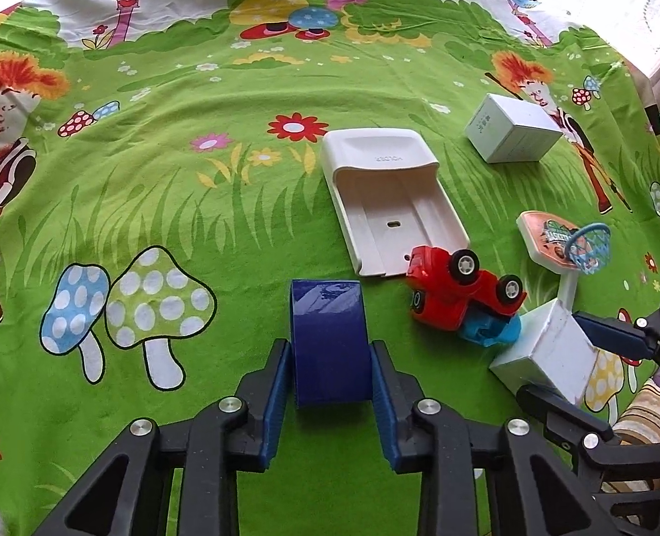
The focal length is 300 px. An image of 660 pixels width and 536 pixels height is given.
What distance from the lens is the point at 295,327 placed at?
0.359 feet

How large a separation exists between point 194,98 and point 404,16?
287mm

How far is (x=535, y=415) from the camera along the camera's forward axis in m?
0.105

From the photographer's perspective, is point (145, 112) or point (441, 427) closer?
point (441, 427)

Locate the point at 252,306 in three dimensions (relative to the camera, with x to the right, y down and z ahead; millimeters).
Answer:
(-35, 17, 134)

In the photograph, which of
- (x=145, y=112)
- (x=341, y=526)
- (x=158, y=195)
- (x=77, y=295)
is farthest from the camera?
(x=145, y=112)

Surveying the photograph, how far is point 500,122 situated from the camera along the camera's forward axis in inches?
6.71

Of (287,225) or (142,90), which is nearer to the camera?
(287,225)

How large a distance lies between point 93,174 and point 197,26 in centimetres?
21.1

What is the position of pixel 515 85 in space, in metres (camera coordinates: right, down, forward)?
(0.236, -0.231, 0.280)

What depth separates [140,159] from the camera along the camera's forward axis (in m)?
0.161

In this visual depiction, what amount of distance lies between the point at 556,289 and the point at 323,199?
0.163m

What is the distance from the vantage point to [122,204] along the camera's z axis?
145mm

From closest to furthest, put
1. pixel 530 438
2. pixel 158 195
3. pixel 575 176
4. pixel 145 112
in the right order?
pixel 530 438 → pixel 158 195 → pixel 145 112 → pixel 575 176

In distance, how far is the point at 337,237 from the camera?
6.09 inches

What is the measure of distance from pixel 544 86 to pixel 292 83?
1.165 ft

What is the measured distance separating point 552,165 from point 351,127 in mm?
200

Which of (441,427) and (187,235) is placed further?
(187,235)

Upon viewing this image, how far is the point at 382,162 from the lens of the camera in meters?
0.149

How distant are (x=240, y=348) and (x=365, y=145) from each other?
11.9 centimetres

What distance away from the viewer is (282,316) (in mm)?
134

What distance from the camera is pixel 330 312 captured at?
11.3 cm

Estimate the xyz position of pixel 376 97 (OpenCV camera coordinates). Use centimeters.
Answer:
(3.7, -13.6, 21.3)
